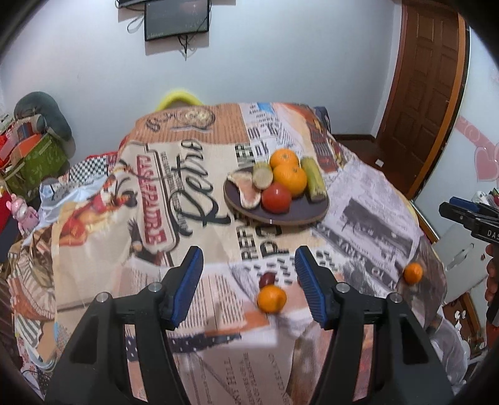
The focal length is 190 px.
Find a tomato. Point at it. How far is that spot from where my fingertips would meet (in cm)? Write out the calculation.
Where the fingertips would meet: at (249, 250), depth ≈ 13.1 cm
Tomato: at (276, 197), depth ≈ 29.0 cm
Forward = object depth - fingertip depth = 29.0 - 13.1 = 15.9 cm
Right of the fingertips ≈ 4.0 cm
Down from the fingertips ≈ -3.9 cm
Distance = √(forward² + right² + down²) = √(15.9² + 4.0² + (-3.9)²) = 16.9 cm
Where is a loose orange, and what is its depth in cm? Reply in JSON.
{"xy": [272, 298], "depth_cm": 19.1}
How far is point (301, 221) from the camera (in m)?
0.279
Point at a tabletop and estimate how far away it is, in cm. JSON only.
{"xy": [93, 249], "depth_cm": 21.6}
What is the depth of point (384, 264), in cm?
24.8
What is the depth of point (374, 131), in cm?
183.2
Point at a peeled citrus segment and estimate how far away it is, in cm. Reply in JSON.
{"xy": [246, 190], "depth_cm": 31.7}
